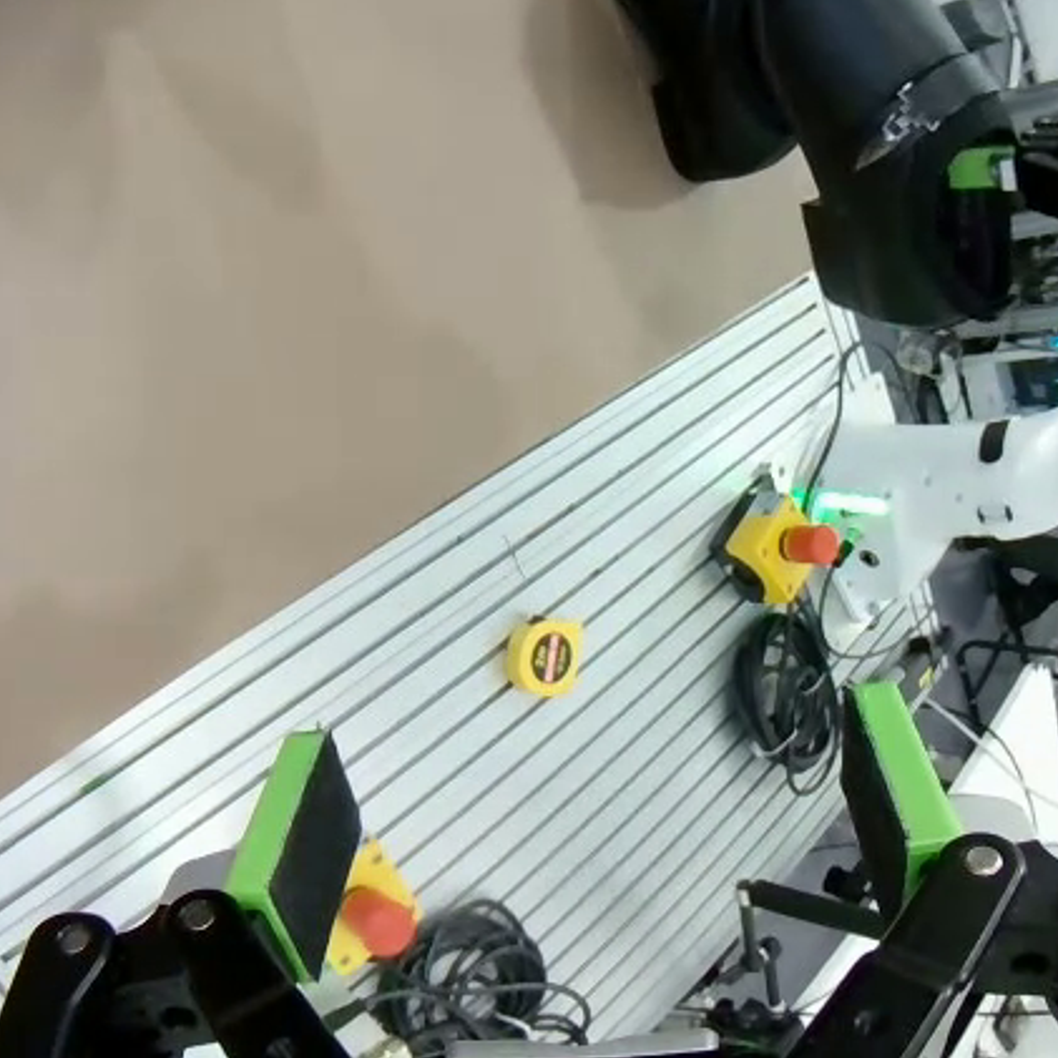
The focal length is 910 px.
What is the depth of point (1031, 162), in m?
0.384
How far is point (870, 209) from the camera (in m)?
0.413
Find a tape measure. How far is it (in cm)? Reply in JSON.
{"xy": [541, 652], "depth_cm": 68.9}
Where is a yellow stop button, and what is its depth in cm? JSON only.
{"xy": [772, 544], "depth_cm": 80.7}
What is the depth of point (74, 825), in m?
0.471
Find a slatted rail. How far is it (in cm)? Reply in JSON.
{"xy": [526, 735], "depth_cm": 70.3}
